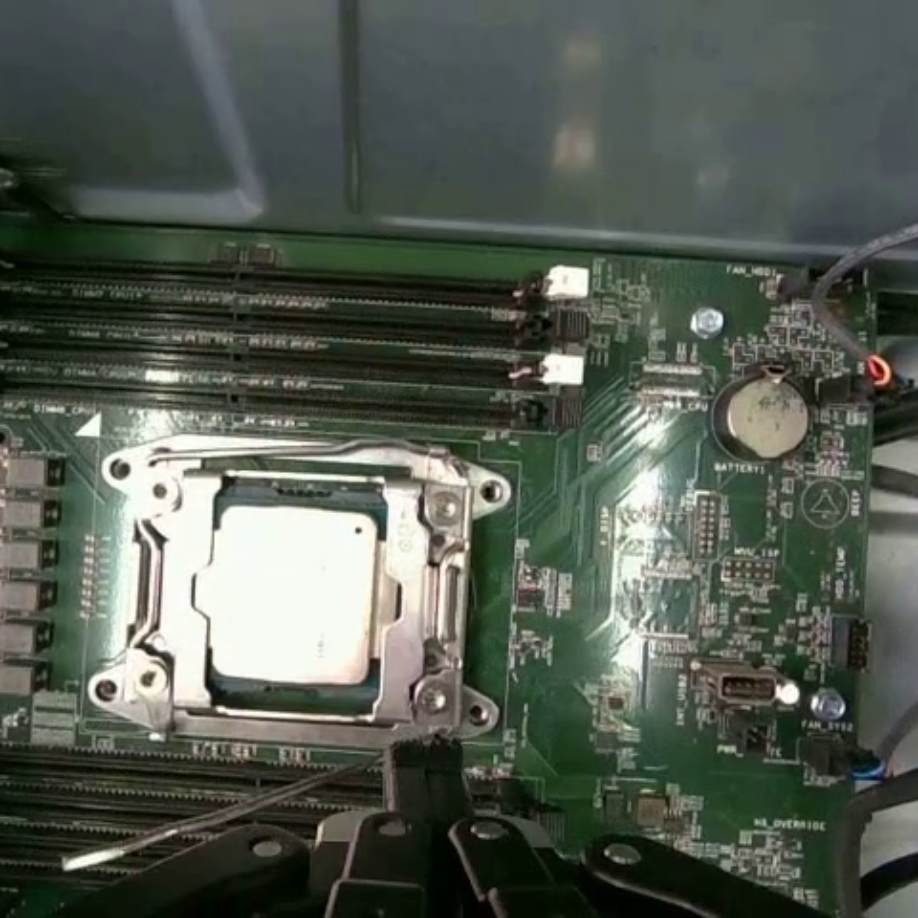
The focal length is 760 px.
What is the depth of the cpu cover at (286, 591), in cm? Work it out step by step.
Real size ≈ 8.2 cm
Edge pixels: (132, 585), (467, 598)
Apparent size = sqrt((467 - 132)^2 + (598 - 585)^2) = 335 px
Distance = focal length * real size / apparent size = 760 * 8.2 / 335 = 18.6 cm
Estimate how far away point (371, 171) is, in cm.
15.8
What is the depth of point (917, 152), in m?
0.135
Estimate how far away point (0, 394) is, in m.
0.192
